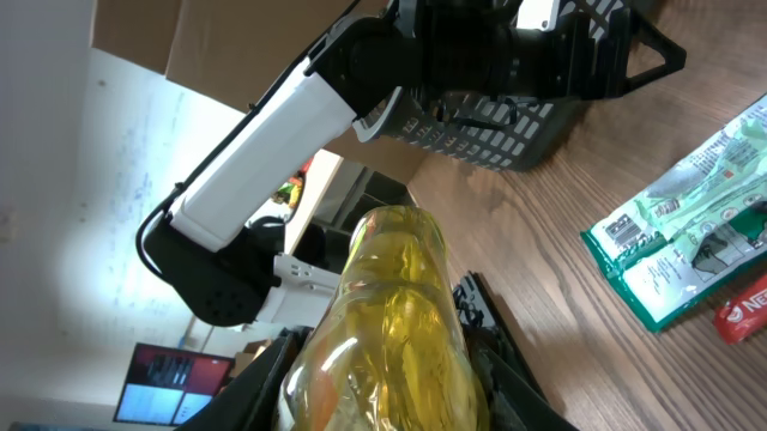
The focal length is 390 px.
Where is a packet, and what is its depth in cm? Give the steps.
Location: (689, 216)
Edges: (672, 168), (748, 268)
Size in pixels = sqrt((748 - 672)^2 + (268 - 168)^2) = 126 px
True size: about 12.2 cm
Depth = focal length * true size / size in pixels = 390 * 12.2 / 126 = 37.8 cm
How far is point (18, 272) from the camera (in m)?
2.587
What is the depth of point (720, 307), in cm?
35.4
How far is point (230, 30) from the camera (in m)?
0.746
